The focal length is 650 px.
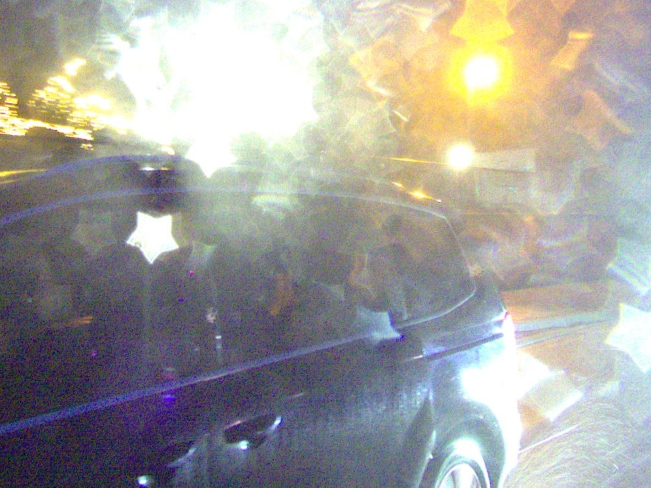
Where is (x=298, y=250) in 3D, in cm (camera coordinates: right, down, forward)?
(-10, 2, 235)

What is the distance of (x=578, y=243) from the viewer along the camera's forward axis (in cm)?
1884

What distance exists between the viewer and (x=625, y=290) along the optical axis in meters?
15.1

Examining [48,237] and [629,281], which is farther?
[629,281]

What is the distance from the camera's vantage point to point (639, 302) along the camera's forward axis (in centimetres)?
1282

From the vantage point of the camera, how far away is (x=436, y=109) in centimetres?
8253

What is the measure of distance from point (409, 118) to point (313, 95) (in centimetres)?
962

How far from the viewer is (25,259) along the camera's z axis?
2814 millimetres

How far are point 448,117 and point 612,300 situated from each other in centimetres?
7112

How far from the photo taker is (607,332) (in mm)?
10145

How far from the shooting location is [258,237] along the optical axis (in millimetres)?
2323

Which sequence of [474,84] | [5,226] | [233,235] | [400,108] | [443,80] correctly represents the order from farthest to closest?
[443,80] > [400,108] > [474,84] > [233,235] > [5,226]

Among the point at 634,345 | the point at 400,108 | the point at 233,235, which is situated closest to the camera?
the point at 233,235

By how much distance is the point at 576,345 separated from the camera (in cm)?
902

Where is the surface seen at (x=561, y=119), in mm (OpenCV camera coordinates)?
(16881, -8870, 51862)

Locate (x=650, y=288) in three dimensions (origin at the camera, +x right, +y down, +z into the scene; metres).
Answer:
(6.93, 0.91, 15.92)

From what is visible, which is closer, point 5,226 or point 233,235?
point 5,226

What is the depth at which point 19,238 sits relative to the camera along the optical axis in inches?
56.8

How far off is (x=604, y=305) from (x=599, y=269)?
8.20 m

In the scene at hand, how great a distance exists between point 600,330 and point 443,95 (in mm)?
74950

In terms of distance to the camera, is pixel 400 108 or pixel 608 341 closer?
pixel 608 341

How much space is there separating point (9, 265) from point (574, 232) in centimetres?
1775

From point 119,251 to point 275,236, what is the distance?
1.72 feet
